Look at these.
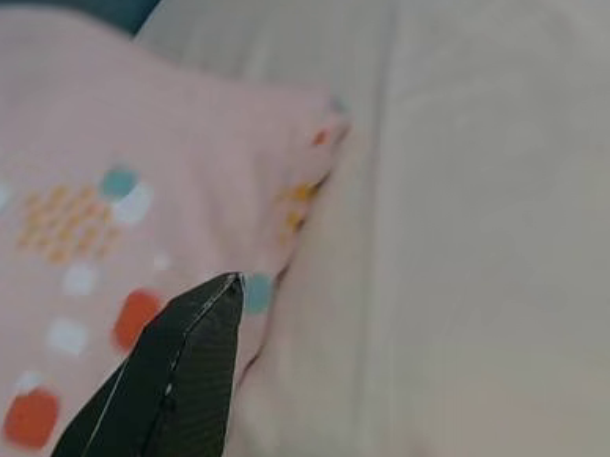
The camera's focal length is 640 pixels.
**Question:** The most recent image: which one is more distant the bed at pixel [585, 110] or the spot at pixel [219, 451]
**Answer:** the bed at pixel [585, 110]

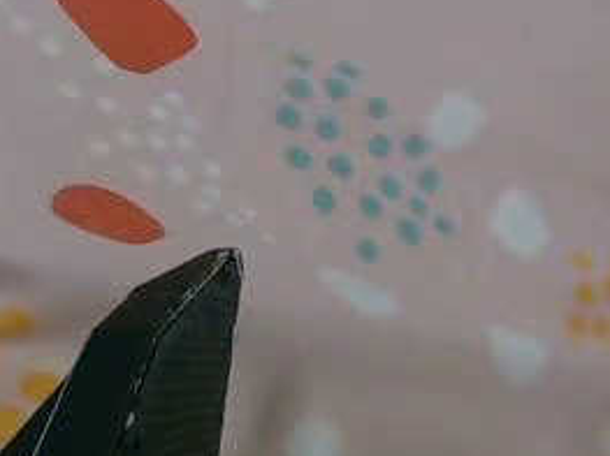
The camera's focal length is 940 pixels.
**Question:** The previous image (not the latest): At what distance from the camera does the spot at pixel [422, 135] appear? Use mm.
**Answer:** around 568 millimetres

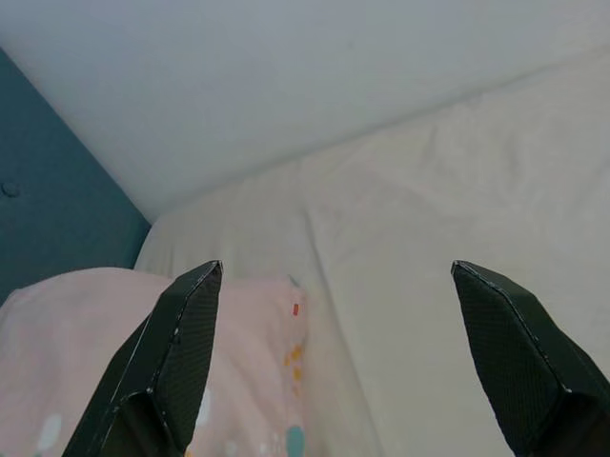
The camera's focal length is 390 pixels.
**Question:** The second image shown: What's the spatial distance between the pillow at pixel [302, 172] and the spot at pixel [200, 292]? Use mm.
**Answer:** around 129 millimetres

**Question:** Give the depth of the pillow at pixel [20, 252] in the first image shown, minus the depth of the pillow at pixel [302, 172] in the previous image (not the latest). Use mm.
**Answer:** 165 millimetres

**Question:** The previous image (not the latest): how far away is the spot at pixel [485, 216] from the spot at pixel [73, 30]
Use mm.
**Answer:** around 118 millimetres

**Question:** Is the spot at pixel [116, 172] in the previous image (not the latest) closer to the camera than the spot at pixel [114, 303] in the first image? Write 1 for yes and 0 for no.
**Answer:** 1

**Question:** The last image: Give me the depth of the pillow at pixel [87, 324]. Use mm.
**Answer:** around 379 millimetres

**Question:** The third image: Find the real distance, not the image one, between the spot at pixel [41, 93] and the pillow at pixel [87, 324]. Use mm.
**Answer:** around 561 millimetres

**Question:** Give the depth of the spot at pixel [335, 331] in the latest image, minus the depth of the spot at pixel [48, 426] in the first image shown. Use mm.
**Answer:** 140 millimetres

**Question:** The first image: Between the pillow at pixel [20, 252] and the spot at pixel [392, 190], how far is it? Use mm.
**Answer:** around 284 millimetres

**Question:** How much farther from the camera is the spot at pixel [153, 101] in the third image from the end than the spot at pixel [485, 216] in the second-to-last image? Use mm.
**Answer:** 236 millimetres

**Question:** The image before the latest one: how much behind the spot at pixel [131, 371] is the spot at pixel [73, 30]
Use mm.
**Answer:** around 122 millimetres

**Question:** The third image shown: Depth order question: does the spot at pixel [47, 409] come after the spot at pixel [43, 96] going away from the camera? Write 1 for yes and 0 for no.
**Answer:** 0

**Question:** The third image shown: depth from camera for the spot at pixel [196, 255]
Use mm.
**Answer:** around 722 millimetres

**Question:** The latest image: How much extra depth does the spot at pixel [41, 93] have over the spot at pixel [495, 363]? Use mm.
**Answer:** around 632 millimetres

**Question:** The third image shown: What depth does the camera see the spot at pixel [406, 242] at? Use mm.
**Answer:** around 561 millimetres

